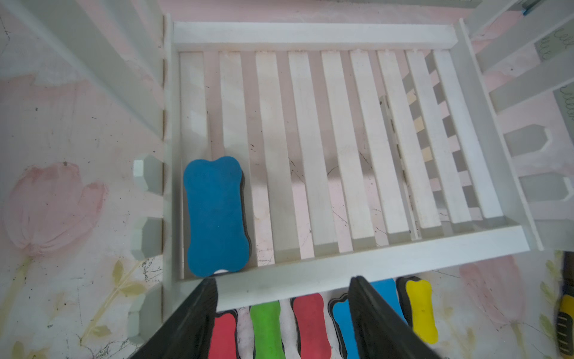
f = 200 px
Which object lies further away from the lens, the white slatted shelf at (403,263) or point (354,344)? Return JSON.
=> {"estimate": "point (354,344)"}
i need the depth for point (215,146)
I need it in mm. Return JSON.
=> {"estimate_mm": 163}
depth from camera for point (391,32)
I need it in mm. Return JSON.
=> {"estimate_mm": 195}
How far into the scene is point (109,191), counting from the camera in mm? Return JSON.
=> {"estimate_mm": 265}
